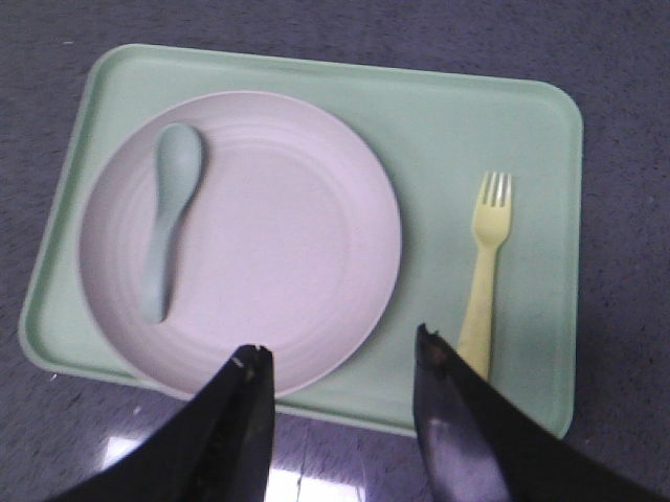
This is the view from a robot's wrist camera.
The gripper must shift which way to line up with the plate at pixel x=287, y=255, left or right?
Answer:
left
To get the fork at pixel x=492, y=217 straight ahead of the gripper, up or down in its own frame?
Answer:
down
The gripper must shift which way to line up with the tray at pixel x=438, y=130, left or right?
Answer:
right
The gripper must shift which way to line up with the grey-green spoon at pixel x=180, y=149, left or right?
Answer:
left
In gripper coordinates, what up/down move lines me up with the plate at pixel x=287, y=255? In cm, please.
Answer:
down by 7.1
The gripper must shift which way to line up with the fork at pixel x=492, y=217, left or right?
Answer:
right
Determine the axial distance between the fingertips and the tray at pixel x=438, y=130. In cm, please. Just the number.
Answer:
29.7
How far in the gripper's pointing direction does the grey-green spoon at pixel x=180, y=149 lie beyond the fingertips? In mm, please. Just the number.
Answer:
287
